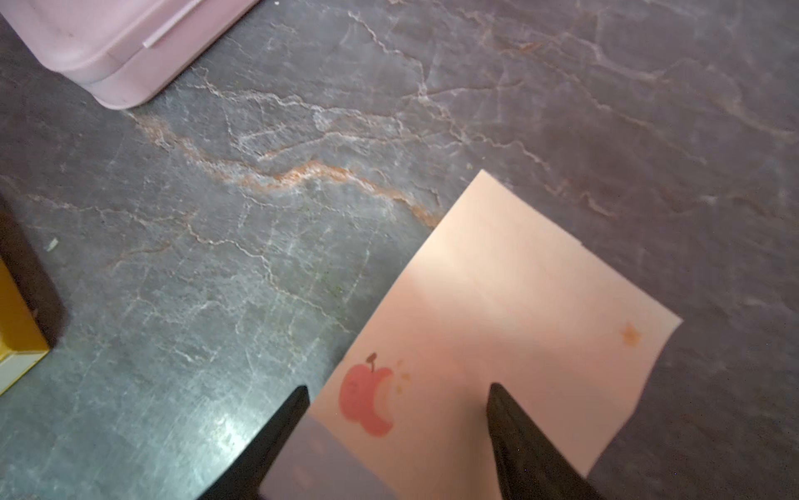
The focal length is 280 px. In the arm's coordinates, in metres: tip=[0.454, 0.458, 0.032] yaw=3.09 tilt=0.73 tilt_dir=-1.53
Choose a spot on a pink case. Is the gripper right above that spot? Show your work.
Pink case: pixel (108, 38)
Where the gripper would land: (397, 398)
Error right in the picture: about -0.113 m
Error up in the picture: about 0.125 m
Picture right, in the arm's axes = (cos(yaw), sin(yaw)) = (cos(3.09), sin(3.09)) = (-0.999, 0.052)
Picture up, in the arm's axes = (-sin(yaw), cos(yaw)) = (-0.052, -0.999)
Move = error right * picture right + error up * picture up = -0.113 * (-0.999, 0.052) + 0.125 * (-0.052, -0.999) = (0.106, -0.131) m
Goal = tip + move = (0.454, 0.458) + (0.106, -0.131) = (0.560, 0.327) m
Length of the move = sqrt(0.106^2 + (-0.131)^2) = 0.169 m
Lined up (within 0.02 m)? 0.169 >= 0.02, so no
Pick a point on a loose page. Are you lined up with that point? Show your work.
Loose page: pixel (498, 312)
Where the gripper would land: (397, 398)
Error right in the picture: about 0.039 m
Error up in the picture: about 0.029 m
Picture right, in the arm's axes = (cos(yaw), sin(yaw)) = (cos(3.09), sin(3.09)) = (-0.999, 0.052)
Picture up, in the arm's axes = (-sin(yaw), cos(yaw)) = (-0.052, -0.999)
Move = error right * picture right + error up * picture up = 0.039 * (-0.999, 0.052) + 0.029 * (-0.052, -0.999) = (-0.040, -0.027) m
Goal = tip + move = (0.454, 0.458) + (-0.040, -0.027) = (0.414, 0.431) m
Length of the move = sqrt((-0.040)^2 + (-0.027)^2) = 0.048 m
Lined up (within 0.02 m)? 0.048 >= 0.02, so no
